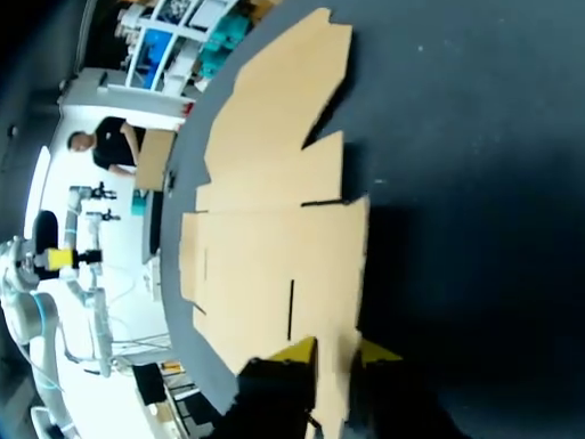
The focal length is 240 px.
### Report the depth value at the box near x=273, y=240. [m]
The camera is 0.180 metres from the box near x=273, y=240.

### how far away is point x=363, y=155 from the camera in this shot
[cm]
That's 12.6 centimetres.

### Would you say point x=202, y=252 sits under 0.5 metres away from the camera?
yep

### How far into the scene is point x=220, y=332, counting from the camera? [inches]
I'd say 10.0 inches.

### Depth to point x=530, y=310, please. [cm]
The camera is 5.1 centimetres from point x=530, y=310.

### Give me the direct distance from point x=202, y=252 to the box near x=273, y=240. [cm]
About 17.7 centimetres.

